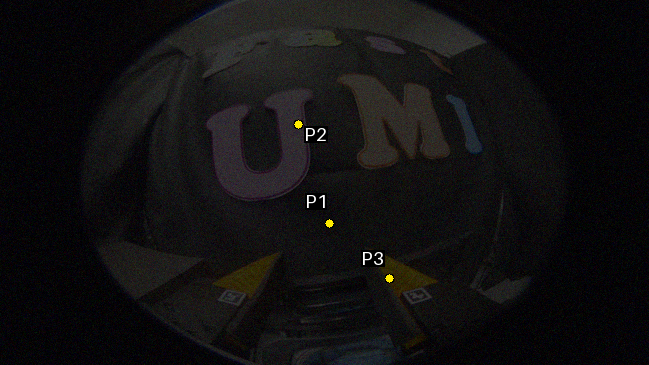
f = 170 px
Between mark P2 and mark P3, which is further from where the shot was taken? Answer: Mark P2.
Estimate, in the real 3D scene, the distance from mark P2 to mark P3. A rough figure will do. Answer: ~38 centimetres.
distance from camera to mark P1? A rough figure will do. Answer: ~37 centimetres.
